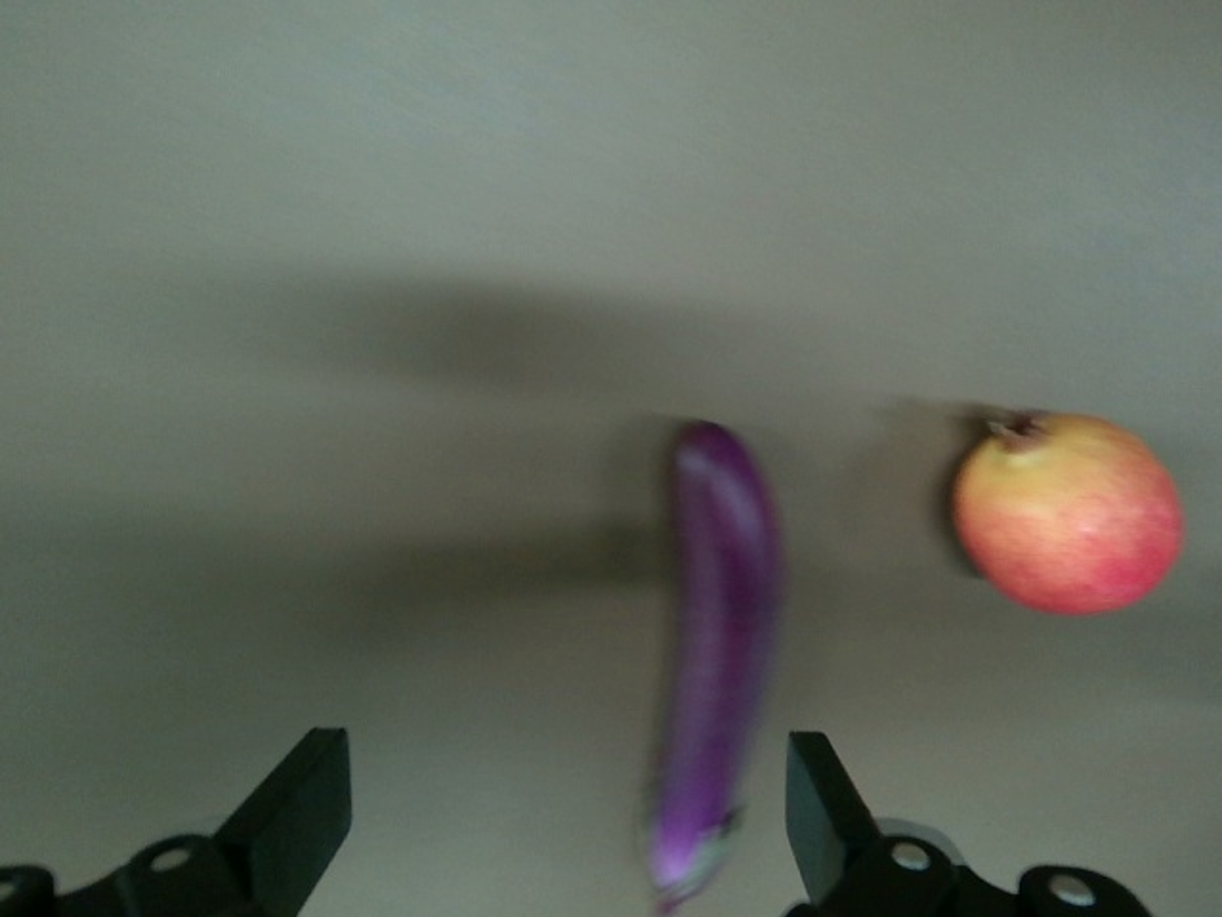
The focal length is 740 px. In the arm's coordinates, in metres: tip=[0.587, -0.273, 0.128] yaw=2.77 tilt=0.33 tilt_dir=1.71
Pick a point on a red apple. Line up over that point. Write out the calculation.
Red apple: pixel (1066, 514)
Where the gripper would land: (531, 499)
Error right in the picture ~ 0.195 m
Error up in the picture ~ -0.002 m
Picture right, in the arm's axes = (cos(yaw), sin(yaw)) = (cos(2.77), sin(2.77)) = (-0.932, 0.363)
Picture up, in the arm's axes = (-sin(yaw), cos(yaw)) = (-0.363, -0.932)
Move = error right * picture right + error up * picture up = 0.195 * (-0.932, 0.363) + (-0.002) * (-0.363, -0.932) = (-0.181, 0.073) m
New position = tip + move = (0.587, -0.273) + (-0.181, 0.073) = (0.406, -0.200) m
Distance to move = sqrt((-0.181)**2 + 0.073**2) = 0.195 m
Lined up before moving (within 0.02 m)? 0.195 >= 0.02, so no
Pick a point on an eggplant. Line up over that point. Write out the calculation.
Eggplant: pixel (718, 652)
Where the gripper would land: (531, 499)
Error right in the picture ~ 0.067 m
Error up in the picture ~ -0.057 m
Picture right, in the arm's axes = (cos(yaw), sin(yaw)) = (cos(2.77), sin(2.77)) = (-0.932, 0.363)
Picture up, in the arm's axes = (-sin(yaw), cos(yaw)) = (-0.363, -0.932)
Move = error right * picture right + error up * picture up = 0.067 * (-0.932, 0.363) + (-0.057) * (-0.363, -0.932) = (-0.042, 0.077) m
New position = tip + move = (0.587, -0.273) + (-0.042, 0.077) = (0.545, -0.196) m
Distance to move = sqrt((-0.042)**2 + 0.077**2) = 0.088 m
Lined up before moving (within 0.02 m)? 0.088 >= 0.02, so no
